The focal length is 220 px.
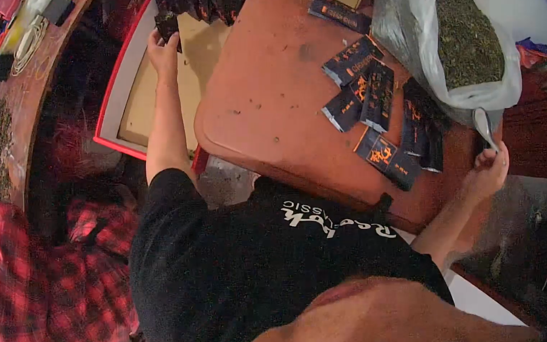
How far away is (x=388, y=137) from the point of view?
359mm

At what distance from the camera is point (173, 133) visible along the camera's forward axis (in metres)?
0.390

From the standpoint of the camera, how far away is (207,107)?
0.390 meters

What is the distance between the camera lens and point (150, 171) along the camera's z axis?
0.350 metres

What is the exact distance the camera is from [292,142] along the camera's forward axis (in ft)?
1.244

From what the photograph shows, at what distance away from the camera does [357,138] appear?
368 mm

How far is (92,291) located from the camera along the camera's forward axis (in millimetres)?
313

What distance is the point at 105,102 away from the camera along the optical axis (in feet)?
1.501
